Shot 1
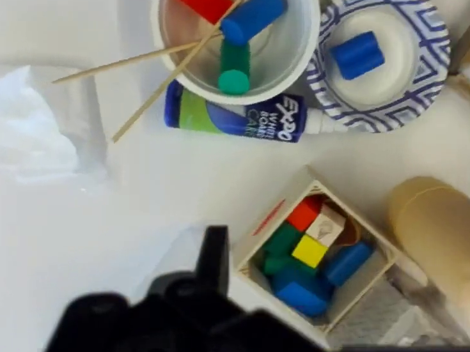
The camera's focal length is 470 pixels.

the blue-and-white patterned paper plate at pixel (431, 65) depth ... 0.496 m
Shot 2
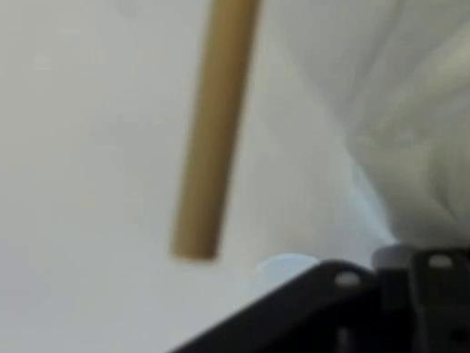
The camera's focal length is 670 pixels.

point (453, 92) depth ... 0.145 m
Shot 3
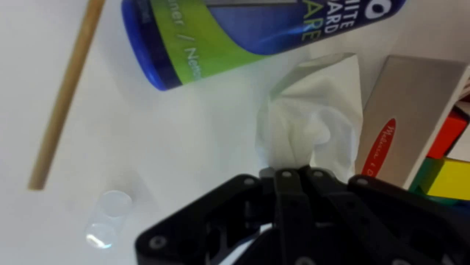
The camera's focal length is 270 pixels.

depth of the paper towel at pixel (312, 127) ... 0.150 m
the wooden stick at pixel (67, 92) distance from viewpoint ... 0.173 m
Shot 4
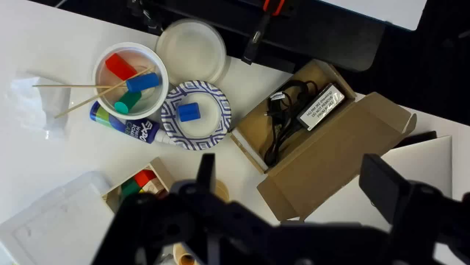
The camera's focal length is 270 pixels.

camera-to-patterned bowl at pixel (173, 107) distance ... 0.607 m
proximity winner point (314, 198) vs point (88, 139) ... point (314, 198)
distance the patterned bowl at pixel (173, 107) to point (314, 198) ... 0.356 m
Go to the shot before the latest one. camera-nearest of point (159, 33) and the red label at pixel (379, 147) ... point (159, 33)
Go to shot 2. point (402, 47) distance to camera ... 0.151 m
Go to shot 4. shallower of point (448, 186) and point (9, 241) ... point (9, 241)
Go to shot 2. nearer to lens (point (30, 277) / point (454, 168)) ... point (454, 168)
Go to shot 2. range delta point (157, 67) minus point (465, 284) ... 0.042 m
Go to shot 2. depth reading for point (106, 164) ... 0.172 m
